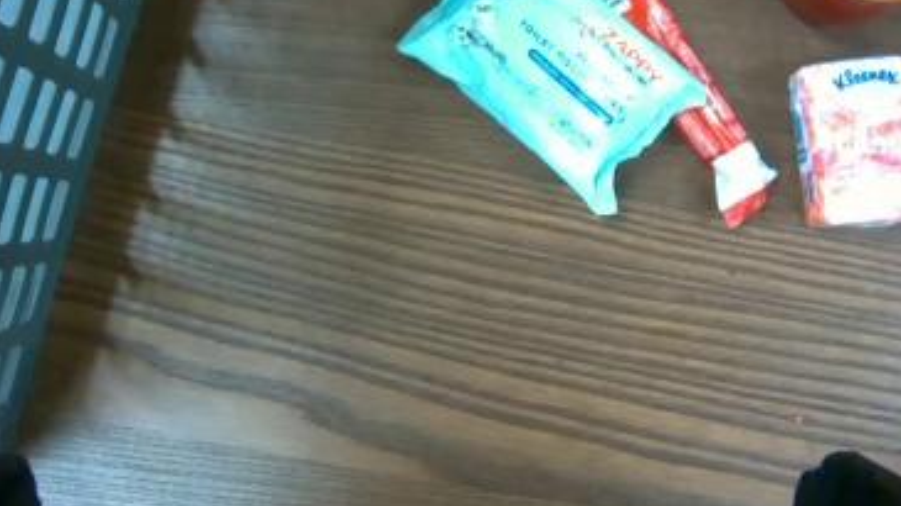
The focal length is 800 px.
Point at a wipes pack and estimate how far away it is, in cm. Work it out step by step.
Pixel: (519, 38)
Edges: (508, 127), (607, 7)
Span in the image = sqrt((607 - 508)^2 + (127 - 7)^2) = 156 px
True span ≈ 6.8 cm
Depth = focal length * true span / span in the image = 800 * 6.8 / 156 = 34.9 cm
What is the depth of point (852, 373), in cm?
37.8
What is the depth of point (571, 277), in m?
0.383
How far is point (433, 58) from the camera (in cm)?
37.1
